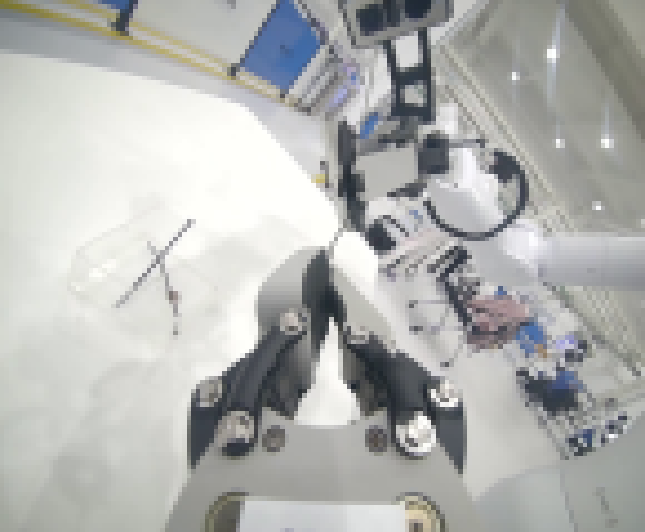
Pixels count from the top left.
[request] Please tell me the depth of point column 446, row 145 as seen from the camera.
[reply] 13.7 cm
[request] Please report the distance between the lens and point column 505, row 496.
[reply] 29.7 cm
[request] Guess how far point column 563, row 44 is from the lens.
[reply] 255.2 cm
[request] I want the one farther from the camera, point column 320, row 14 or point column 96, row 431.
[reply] point column 320, row 14
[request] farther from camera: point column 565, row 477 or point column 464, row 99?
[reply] point column 464, row 99
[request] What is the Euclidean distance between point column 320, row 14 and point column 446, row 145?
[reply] 493.8 cm
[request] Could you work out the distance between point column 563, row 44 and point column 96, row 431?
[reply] 491.2 cm
